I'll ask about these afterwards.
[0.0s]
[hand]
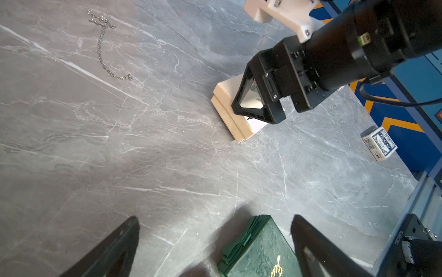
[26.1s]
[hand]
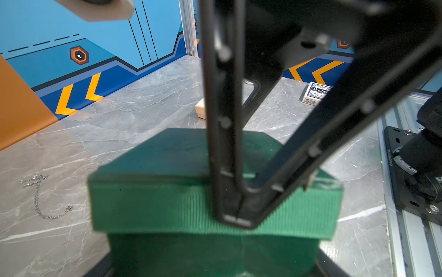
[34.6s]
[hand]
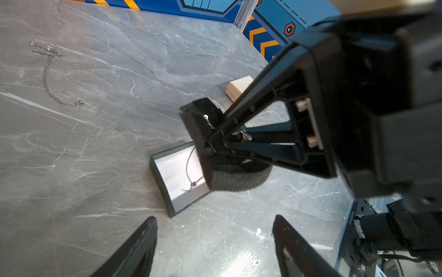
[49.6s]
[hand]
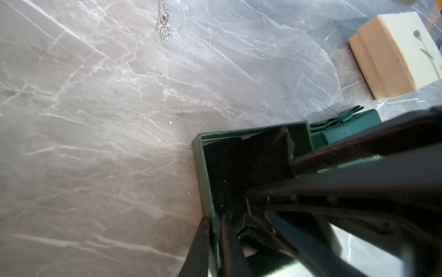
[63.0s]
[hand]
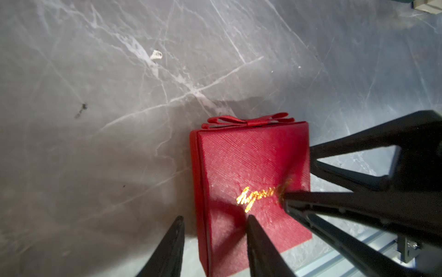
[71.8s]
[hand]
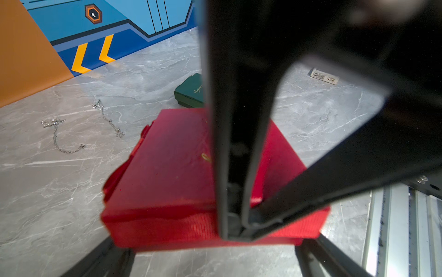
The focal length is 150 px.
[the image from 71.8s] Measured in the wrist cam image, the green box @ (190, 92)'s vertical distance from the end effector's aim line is 1.5 centimeters up.
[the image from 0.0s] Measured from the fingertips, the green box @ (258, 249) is 12.3 centimeters away.
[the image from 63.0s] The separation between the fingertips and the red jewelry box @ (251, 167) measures 3.9 centimeters.
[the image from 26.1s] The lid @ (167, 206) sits 5.4 centimeters from the gripper's fingertips.
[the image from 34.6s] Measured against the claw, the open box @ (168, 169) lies left.
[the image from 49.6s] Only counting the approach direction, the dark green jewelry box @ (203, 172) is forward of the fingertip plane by 1.9 centimeters.
